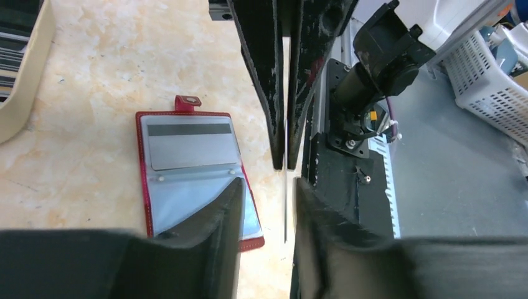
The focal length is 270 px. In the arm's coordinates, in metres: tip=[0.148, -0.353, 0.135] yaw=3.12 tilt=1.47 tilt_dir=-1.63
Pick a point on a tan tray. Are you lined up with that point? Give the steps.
Tan tray: at (22, 80)
Where the gripper would land if it went straight down: (219, 243)
Gap right in the picture ~ -0.176 m
Gap up in the picture ~ 0.093 m
Picture right, in the arm's axes = (cos(yaw), sin(yaw)) = (cos(3.12), sin(3.12)) = (-1.000, 0.022)
Picture up, in the arm's axes = (-sin(yaw), cos(yaw)) = (-0.022, -1.000)
Move = gap right * picture right + gap up * picture up = -0.176 * (-1.000, 0.022) + 0.093 * (-0.022, -1.000) = (0.174, -0.097) m
New position = tip + move = (0.148, -0.353) + (0.174, -0.097) = (0.322, -0.450) m
Distance to move = sqrt(0.174**2 + (-0.097)**2) = 0.199 m
Lined up (within 0.02 m)? 0.199 >= 0.02, so no
